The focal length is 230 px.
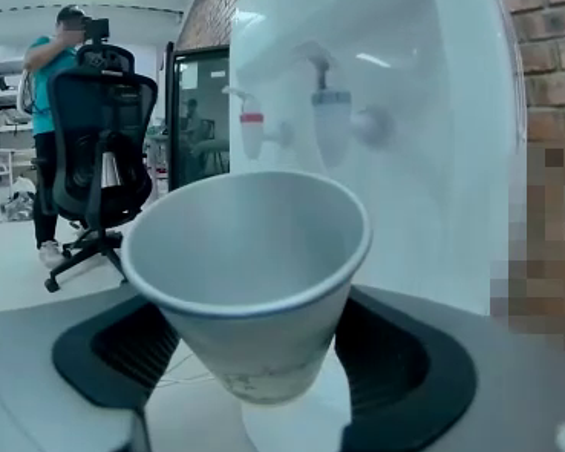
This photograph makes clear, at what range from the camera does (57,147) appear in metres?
0.643

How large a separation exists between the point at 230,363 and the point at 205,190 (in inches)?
2.32

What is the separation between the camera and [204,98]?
719mm

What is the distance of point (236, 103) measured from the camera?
0.257 m

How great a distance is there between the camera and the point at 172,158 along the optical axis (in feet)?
2.584

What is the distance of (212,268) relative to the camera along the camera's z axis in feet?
0.309

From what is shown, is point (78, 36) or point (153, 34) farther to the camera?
point (153, 34)

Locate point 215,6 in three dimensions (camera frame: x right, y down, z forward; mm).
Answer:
(-481, -1613, 1193)

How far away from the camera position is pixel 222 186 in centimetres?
8.5

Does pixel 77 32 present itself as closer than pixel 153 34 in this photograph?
Yes

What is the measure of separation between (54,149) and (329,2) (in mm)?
1259

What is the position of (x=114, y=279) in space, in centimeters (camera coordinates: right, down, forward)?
(-85.5, 31.6, 104.0)

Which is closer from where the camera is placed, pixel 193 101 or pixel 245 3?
pixel 245 3

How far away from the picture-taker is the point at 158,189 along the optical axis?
1379 millimetres

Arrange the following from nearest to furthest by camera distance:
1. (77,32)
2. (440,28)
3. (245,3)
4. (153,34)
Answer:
(440,28) < (245,3) < (77,32) < (153,34)

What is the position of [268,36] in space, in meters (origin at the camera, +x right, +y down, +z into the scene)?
(-0.009, -0.171, 0.165)

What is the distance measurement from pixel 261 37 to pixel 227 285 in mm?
221

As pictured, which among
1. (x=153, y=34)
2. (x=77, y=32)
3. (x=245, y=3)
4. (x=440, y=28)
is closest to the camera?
(x=440, y=28)

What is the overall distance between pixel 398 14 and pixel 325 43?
5.4 centimetres

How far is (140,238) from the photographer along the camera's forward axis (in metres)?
0.067

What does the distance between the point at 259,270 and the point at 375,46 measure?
130 mm

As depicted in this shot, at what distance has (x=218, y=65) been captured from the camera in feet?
2.216
